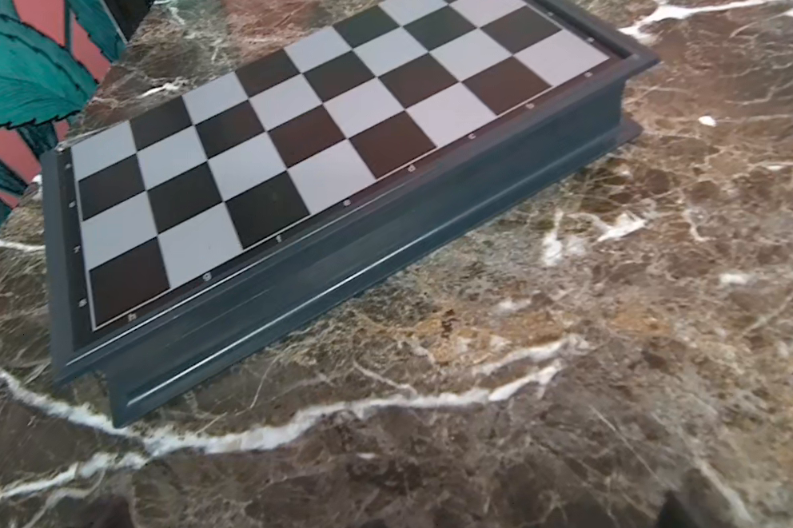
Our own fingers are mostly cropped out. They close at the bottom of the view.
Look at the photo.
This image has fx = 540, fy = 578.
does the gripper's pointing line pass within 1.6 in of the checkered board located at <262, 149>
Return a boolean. false
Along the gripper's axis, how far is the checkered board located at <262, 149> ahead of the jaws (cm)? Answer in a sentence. To be level with the checkered board located at <262, 149>, the gripper must still advance 16.1 cm.
